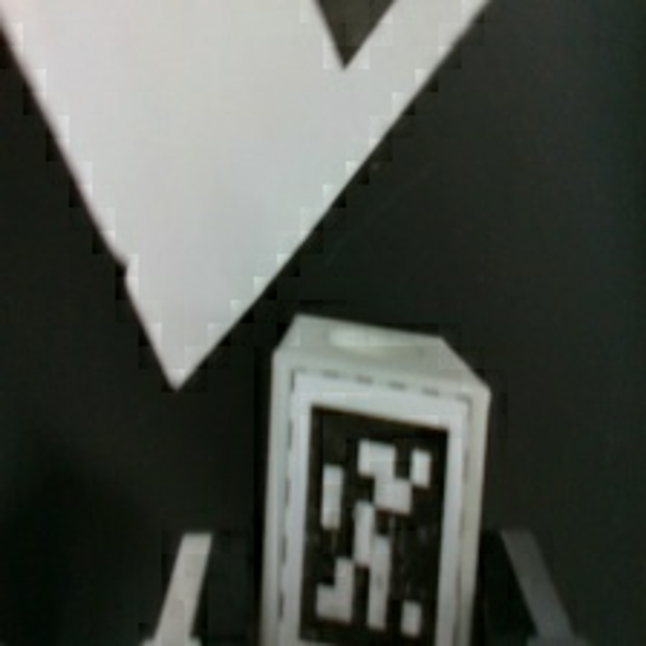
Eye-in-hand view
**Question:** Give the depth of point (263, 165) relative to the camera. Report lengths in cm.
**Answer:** Point (263, 165) sits about 9.6 centimetres away.

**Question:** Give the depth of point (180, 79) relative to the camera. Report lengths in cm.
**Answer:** Point (180, 79) sits about 9.4 centimetres away.

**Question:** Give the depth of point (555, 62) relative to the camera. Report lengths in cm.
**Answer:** Point (555, 62) sits about 9.7 centimetres away.

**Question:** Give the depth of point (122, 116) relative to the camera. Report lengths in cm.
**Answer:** Point (122, 116) sits about 9.4 centimetres away.

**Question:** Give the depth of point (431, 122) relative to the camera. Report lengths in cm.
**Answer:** Point (431, 122) sits about 9.7 centimetres away.

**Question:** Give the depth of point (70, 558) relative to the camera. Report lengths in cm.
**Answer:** Point (70, 558) sits about 10.0 centimetres away.

